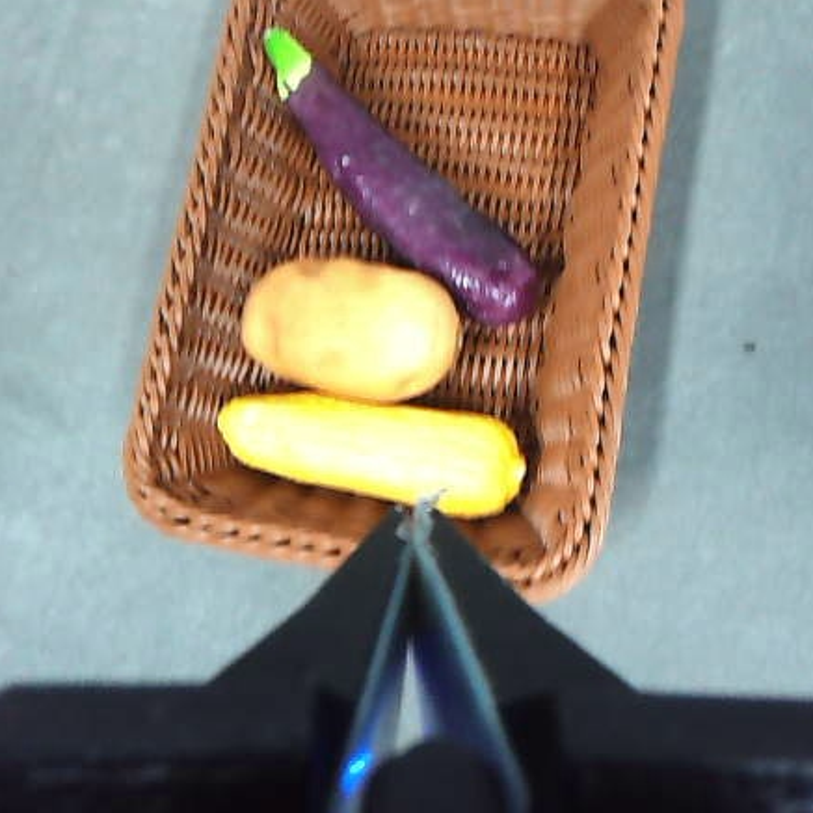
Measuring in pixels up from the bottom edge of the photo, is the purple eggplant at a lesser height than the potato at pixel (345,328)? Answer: No.
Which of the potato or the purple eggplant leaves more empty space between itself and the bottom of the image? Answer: The purple eggplant.
